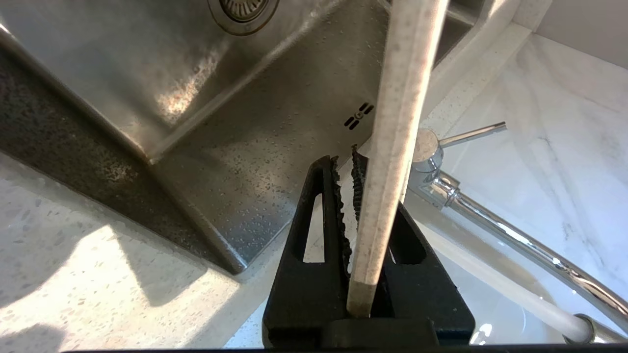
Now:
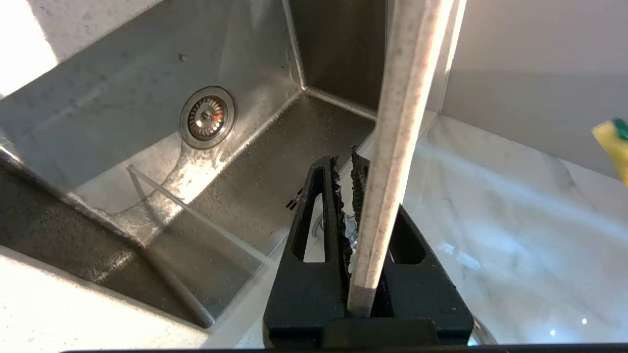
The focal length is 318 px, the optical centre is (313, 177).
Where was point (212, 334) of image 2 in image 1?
[244, 283]
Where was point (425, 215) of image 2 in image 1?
[514, 156]
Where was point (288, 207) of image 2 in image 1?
[347, 125]
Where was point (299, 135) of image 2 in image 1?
[360, 34]
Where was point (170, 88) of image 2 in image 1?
out of view
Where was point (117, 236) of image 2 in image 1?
[115, 141]
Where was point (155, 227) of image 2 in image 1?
[164, 136]
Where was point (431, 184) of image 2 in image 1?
[522, 118]
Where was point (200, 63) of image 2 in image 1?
out of view
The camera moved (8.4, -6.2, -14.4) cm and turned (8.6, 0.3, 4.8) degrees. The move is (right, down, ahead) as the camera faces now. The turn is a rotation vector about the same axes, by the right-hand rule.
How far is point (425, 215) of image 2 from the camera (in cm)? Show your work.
In image 1: (514, 156)
Lens distortion: small
Corrected for the turn = (514, 156) rotated by (-8.6, -0.3, -4.8) degrees = (511, 187)
Parallax in x = 511 - 425 = 86 px
Pixels from centre = 511 - 313 = 198 px
Depth = (focal length × move right - pixels from centre × move ahead) / parallax = (318 × 8.4 - 198 × (-14.4)) / 86 = (2671.2 - (-2851.2)) / 86 = 5522.4 / 86 = 64.2 cm
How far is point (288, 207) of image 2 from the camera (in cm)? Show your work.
In image 1: (347, 125)
Lens distortion: small
Corrected for the turn = (347, 125) rotated by (-8.6, -0.3, -4.8) degrees = (342, 171)
Parallax in x = 342 - 288 = 54 px
Pixels from centre = 342 - 313 = 29 px
Depth = (focal length × move right - pixels from centre × move ahead) / parallax = (318 × 8.4 - 29 × (-14.4)) / 54 = (2671.2 - (-417.6)) / 54 = 3088.8 / 54 = 57.2 cm
